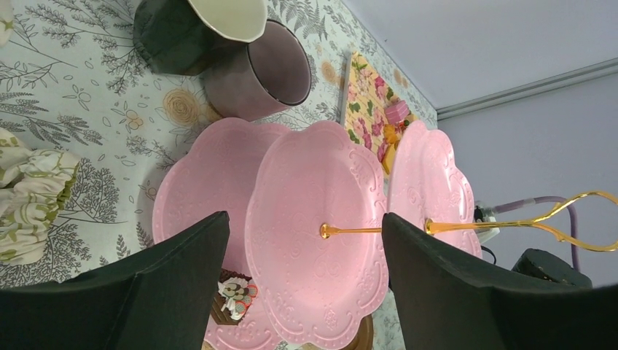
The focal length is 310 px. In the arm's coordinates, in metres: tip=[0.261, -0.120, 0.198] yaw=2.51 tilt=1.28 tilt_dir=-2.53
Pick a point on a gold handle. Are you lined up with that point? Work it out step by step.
Gold handle: at (327, 232)
Spot straight below the gripper: (148, 238)
Gap right in the image ≈ 0.114 m
Gap up in the image ≈ 0.005 m
Image right, in the arm's axes = (cos(yaw), sin(yaw)) = (cos(2.51), sin(2.51)) = (-0.807, 0.590)
Image up, in the arm's axes = (-sin(yaw), cos(yaw)) = (-0.590, -0.807)
Move = gap right × image right + gap up × image up = 0.114 × (-0.807, 0.590) + 0.005 × (-0.590, -0.807) = (-0.095, 0.063) m
Goal = tip + move = (0.261, -0.120) + (-0.095, 0.063) = (0.166, -0.057) m
Length of the move = √((-0.095)² + 0.063²) = 0.114 m
Lined up (within 0.02 m)? 0.114 ≥ 0.02, so no
